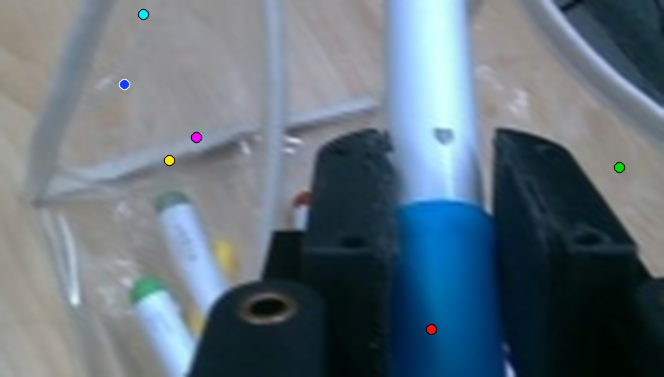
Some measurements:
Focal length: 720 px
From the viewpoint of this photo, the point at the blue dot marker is 0.384 metres away.
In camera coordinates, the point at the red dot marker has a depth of 0.087 metres.
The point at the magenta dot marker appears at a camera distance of 0.371 metres.
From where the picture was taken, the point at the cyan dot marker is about 0.411 metres away.
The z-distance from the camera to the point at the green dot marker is 0.441 metres.
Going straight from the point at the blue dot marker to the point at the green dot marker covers 0.299 metres.
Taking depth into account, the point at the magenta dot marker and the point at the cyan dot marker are 0.092 metres apart.
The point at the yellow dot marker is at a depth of 0.363 metres.
